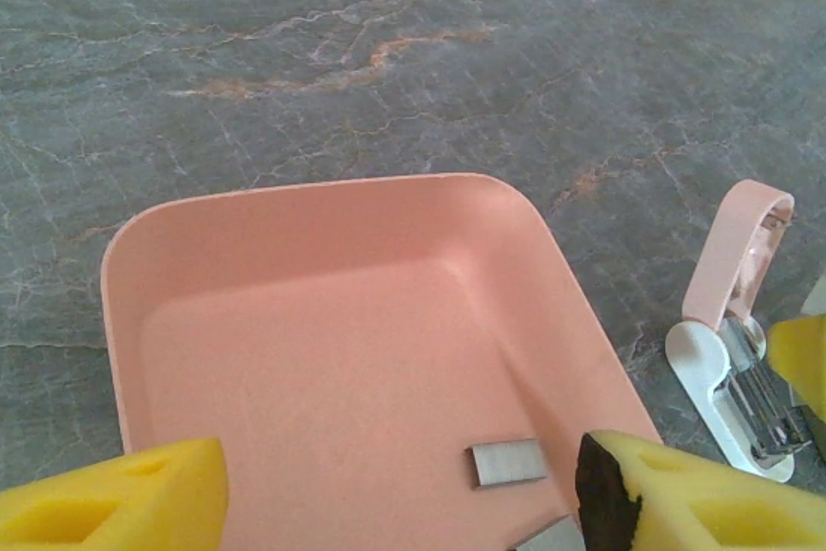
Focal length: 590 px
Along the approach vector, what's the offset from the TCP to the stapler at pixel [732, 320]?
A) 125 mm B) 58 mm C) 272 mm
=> A)
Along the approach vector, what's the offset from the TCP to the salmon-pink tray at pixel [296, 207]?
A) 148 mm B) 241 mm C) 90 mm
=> C)
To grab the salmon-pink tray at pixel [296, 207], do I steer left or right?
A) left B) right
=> A)
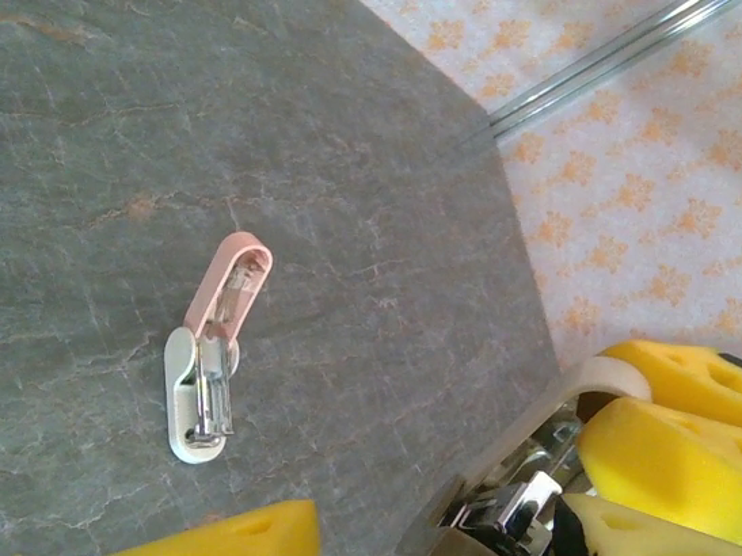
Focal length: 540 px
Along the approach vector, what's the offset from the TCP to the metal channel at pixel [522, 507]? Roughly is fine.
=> 15 mm.
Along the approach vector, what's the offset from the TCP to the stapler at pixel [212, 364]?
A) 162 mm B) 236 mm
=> A)
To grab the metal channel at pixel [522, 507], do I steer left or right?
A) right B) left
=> A)
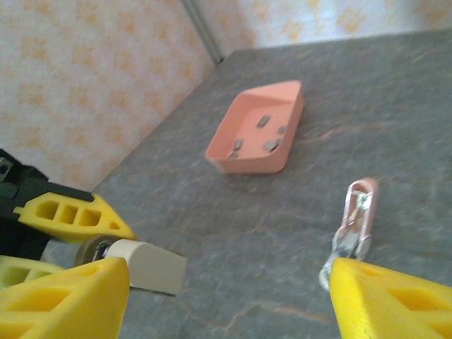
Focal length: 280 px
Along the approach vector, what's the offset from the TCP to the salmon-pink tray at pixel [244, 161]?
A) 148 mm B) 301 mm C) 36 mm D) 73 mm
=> B)
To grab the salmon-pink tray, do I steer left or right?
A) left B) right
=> B)
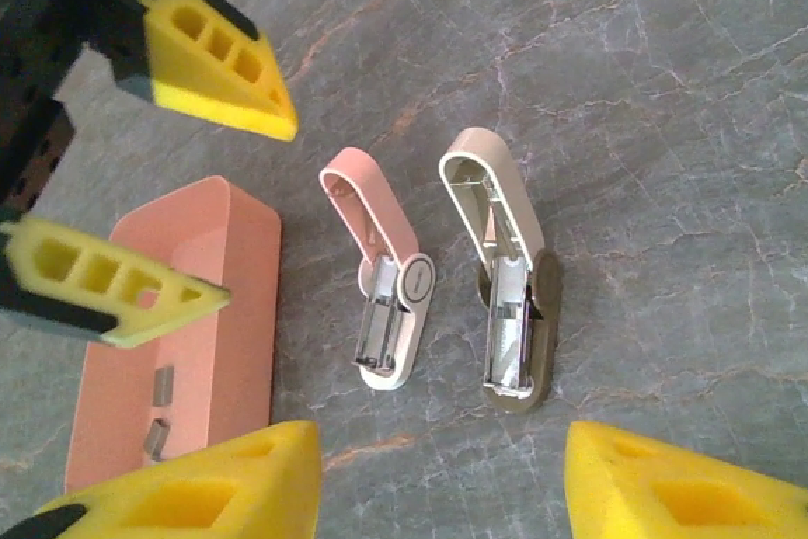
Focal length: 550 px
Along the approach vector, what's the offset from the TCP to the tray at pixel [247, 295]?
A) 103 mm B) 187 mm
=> B)
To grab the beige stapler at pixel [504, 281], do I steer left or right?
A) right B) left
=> A)
